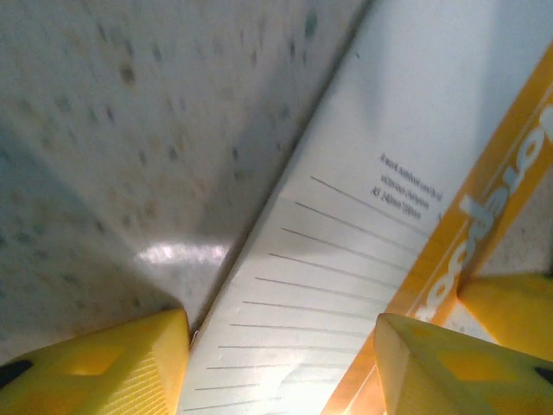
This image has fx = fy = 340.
**Guess how far the surface at (254,299) is from the lens.**
Around 4.0 in

**Along the optical axis, what's the offset from the surface at (170,124) to the surface at (267,229)?**
Around 0.9 in

**how far away is the surface at (153,194) from the camera in this shot**
Around 2.9 in

**I'm wondering how far the surface at (170,124) is from the surface at (126,225).**
Around 0.9 in

